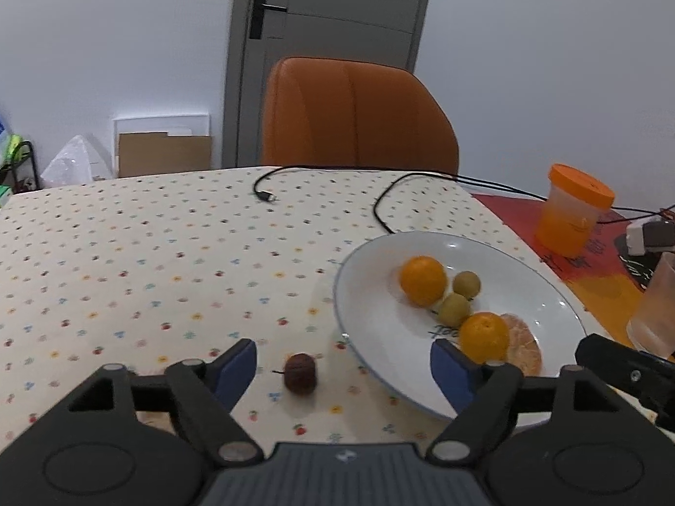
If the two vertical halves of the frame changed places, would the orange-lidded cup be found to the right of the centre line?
no
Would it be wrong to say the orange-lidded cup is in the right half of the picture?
no
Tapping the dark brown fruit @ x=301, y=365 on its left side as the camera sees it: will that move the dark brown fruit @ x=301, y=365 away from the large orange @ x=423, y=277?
no
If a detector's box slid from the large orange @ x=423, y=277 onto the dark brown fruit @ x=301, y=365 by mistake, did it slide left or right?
left
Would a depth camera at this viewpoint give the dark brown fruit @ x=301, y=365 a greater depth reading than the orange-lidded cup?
no
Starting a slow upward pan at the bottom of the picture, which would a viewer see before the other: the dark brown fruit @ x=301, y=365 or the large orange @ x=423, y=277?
the dark brown fruit
